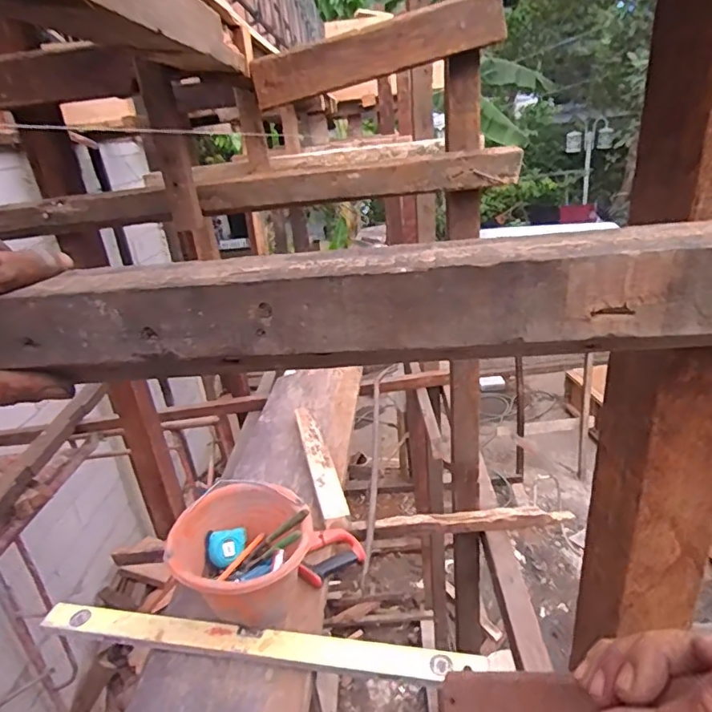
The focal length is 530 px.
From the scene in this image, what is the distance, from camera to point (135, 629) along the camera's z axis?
938mm

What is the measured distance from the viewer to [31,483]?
160.8 cm

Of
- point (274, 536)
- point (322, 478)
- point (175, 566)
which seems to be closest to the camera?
point (175, 566)

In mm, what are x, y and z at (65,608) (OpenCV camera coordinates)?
(-544, 474, 996)

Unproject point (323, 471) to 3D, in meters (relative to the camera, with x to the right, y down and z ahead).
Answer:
(-0.078, 0.277, 1.271)

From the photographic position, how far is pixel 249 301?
0.795 ft

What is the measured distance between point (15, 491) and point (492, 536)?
1.359 m

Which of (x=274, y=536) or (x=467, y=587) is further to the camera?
(x=467, y=587)

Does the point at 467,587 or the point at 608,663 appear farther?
the point at 467,587

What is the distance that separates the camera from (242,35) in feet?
2.574

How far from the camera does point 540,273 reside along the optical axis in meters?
0.230

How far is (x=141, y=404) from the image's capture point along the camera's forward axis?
113.6 centimetres

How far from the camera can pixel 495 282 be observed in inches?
9.19

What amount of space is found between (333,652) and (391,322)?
2.615ft

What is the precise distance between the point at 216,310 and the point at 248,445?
1318mm

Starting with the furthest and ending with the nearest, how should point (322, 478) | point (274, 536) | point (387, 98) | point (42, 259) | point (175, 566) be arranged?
point (387, 98) > point (322, 478) > point (274, 536) > point (175, 566) > point (42, 259)

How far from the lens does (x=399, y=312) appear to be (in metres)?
0.243

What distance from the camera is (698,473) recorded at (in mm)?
322

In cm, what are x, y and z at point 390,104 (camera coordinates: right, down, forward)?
(17.0, -125.3, 265.1)

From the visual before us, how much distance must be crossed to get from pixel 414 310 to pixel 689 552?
0.854ft

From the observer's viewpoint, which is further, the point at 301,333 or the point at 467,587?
the point at 467,587

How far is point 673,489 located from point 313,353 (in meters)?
0.242

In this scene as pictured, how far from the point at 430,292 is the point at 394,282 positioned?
0.054ft
